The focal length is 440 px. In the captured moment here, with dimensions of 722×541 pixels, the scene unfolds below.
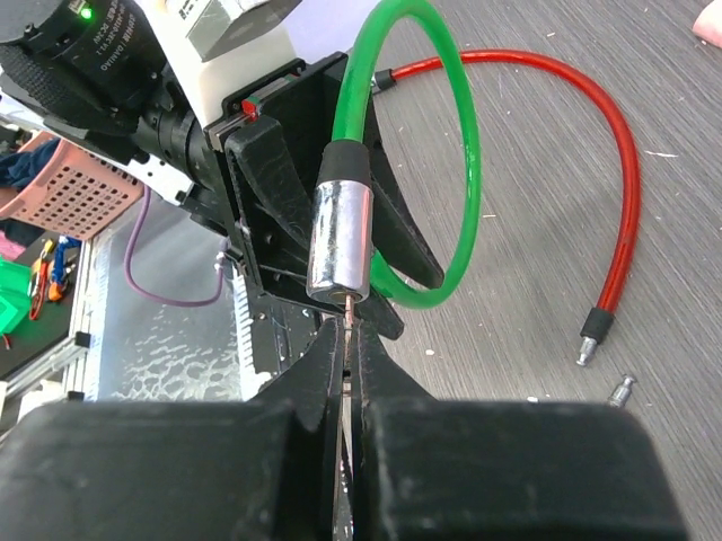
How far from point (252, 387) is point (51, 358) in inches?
21.27

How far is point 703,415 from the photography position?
30.6 cm

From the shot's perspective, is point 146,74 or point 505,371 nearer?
point 146,74

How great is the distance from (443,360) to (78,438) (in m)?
0.415

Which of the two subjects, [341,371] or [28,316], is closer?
[341,371]

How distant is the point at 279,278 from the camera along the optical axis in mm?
242

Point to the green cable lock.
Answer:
[343, 242]

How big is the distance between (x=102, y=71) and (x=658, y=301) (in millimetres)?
399

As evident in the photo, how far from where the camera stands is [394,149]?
1.850ft

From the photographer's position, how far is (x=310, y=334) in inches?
20.94

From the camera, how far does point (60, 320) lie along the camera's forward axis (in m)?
0.959

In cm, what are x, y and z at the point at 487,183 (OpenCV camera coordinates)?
(14.1, -9.8, 46.9)

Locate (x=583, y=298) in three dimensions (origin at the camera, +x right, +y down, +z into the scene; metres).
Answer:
(0.196, 0.019, 0.377)

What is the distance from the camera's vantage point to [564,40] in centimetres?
47.7

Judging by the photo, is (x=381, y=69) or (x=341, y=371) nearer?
(x=341, y=371)

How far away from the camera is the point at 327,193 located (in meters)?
0.157

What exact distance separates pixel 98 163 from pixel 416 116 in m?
0.613

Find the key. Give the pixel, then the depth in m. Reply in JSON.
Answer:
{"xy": [351, 318], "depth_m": 0.141}

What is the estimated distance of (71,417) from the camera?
34 mm
